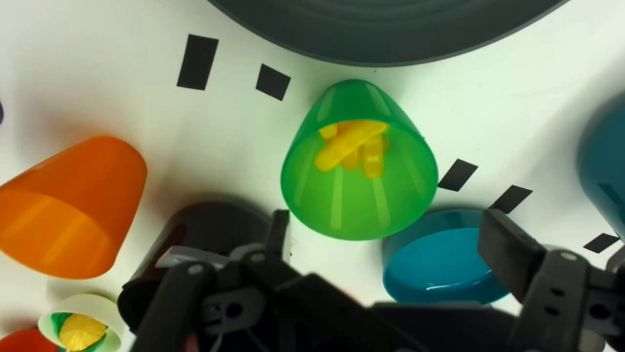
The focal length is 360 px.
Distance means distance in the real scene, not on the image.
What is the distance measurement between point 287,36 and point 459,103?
0.122 meters

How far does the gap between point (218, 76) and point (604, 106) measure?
249 millimetres

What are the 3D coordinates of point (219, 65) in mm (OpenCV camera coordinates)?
(-60, -71, 228)

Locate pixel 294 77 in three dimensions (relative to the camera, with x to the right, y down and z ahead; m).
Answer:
(-0.013, -0.064, 0.231)

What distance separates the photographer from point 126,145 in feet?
0.873

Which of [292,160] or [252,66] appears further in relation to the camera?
[252,66]

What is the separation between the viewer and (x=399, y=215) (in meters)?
0.202

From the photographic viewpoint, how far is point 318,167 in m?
0.223

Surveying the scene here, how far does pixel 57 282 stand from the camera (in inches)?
14.96

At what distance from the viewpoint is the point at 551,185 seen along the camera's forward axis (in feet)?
0.887

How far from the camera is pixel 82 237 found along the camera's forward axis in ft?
0.857

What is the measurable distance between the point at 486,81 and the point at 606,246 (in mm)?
203

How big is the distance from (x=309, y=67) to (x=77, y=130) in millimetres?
179

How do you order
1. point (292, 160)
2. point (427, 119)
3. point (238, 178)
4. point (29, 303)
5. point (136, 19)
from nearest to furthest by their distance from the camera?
point (292, 160), point (136, 19), point (427, 119), point (238, 178), point (29, 303)

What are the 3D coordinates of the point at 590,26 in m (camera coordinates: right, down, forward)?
(0.156, -0.085, 0.203)

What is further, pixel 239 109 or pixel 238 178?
pixel 238 178

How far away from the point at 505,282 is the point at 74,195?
22.3 cm

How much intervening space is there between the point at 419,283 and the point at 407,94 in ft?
0.627

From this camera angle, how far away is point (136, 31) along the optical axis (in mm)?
218

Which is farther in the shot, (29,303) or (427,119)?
(29,303)

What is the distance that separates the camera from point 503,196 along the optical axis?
279 mm

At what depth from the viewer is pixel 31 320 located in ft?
1.410

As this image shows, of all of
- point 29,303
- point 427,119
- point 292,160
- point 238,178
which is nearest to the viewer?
point 292,160
